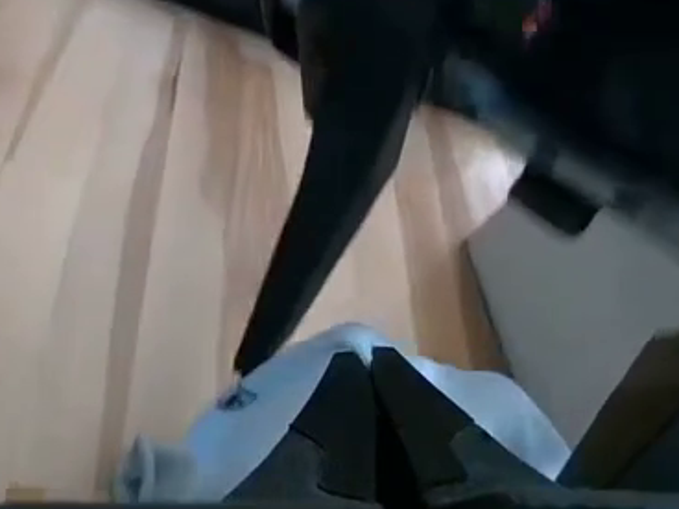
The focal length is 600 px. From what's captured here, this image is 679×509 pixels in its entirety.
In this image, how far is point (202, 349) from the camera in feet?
1.03

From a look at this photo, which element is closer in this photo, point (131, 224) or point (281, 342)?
point (281, 342)

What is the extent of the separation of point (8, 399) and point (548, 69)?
0.25 metres

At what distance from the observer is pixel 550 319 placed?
1.284ft

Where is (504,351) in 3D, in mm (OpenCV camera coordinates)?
(113, 67, 420)

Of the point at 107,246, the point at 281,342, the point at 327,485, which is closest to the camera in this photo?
the point at 327,485

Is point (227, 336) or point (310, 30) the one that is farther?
point (227, 336)

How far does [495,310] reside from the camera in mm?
434

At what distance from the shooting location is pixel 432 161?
521 mm

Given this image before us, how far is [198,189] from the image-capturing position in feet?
1.23

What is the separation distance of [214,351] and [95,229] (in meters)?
0.10

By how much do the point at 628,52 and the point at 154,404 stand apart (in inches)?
9.64

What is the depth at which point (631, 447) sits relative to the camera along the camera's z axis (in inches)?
4.80

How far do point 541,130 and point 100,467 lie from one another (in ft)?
0.75

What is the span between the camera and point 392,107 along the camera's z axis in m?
0.12

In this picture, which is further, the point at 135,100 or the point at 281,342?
the point at 135,100

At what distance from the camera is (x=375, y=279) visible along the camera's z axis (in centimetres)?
40.8

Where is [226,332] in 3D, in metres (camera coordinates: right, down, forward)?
(-0.064, 0.044, 0.326)

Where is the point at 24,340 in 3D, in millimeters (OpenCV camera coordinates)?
(-149, 40, 268)

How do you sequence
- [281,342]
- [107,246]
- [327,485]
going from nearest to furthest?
1. [327,485]
2. [281,342]
3. [107,246]

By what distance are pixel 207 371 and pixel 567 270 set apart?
23.1cm

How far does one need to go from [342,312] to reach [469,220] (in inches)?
6.86

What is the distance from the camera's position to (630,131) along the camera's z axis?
13.0 cm
